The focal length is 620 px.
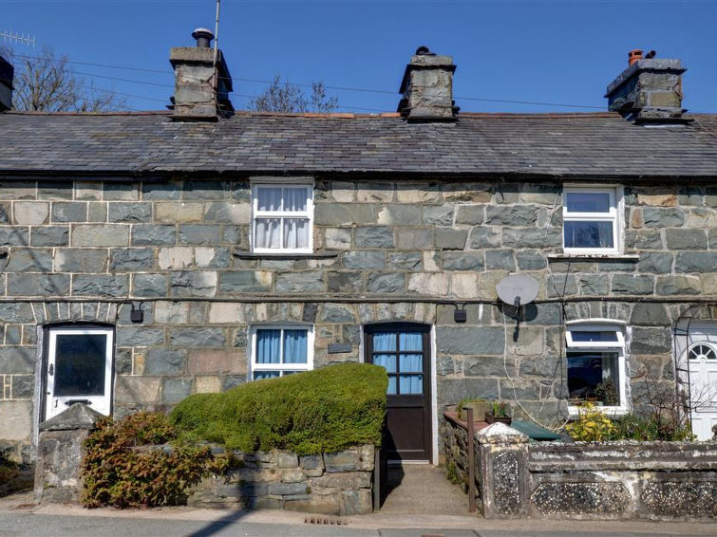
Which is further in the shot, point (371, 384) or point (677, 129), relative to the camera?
point (677, 129)

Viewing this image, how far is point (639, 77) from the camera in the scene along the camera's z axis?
497 inches

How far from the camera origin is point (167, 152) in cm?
1061

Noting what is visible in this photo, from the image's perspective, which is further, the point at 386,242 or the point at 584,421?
the point at 386,242

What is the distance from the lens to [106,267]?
9.70 meters

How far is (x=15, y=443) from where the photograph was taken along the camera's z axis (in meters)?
9.29

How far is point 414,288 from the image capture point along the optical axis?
32.2 feet

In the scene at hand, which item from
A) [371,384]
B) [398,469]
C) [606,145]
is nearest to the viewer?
[371,384]

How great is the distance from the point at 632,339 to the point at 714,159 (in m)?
3.59

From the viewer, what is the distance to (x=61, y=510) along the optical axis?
6.73m

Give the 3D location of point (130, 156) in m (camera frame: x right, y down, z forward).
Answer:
(-3.84, -1.90, 10.46)

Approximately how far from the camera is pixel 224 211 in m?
9.91

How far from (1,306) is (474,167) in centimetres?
774

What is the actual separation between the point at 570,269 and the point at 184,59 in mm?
8143

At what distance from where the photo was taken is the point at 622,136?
1188 cm

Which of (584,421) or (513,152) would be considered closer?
(584,421)

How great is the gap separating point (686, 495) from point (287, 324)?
19.0 ft

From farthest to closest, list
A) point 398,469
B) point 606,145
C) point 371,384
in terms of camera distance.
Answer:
point 606,145 > point 398,469 > point 371,384

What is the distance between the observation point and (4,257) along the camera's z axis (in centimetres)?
966

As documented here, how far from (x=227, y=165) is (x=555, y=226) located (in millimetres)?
5382

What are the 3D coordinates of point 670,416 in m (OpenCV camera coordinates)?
(4.75, 2.25, 9.45)

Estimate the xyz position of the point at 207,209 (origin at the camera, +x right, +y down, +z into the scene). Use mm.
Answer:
(-2408, -947, 9906)

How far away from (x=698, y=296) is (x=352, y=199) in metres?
5.71
